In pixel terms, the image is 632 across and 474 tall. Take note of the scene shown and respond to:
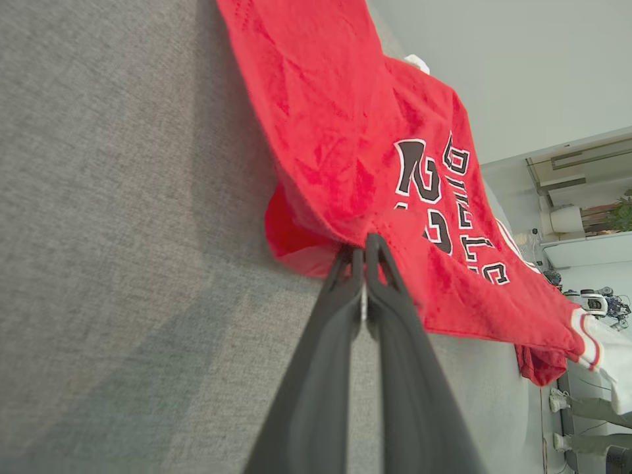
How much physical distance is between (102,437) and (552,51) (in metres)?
0.785

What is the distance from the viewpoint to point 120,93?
112mm

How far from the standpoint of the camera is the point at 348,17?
177mm

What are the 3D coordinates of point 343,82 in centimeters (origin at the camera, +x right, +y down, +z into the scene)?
(1.6, -8.5, 17.3)

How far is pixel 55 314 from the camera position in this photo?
0.319ft

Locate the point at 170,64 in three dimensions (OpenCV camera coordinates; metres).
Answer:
(-0.055, -0.066, 0.125)

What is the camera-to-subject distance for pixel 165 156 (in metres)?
0.120

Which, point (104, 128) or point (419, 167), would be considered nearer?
point (104, 128)

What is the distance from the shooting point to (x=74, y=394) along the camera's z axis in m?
0.100

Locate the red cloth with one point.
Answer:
[339,151]

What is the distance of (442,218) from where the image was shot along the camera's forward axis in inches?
10.07

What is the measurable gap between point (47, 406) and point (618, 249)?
3.778 meters

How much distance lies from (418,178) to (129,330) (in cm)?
20.1

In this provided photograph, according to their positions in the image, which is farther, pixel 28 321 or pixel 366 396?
pixel 366 396

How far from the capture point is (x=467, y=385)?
30.4 centimetres

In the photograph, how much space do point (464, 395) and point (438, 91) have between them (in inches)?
11.23

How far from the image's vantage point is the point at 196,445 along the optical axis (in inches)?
4.88

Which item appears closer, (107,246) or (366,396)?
(107,246)
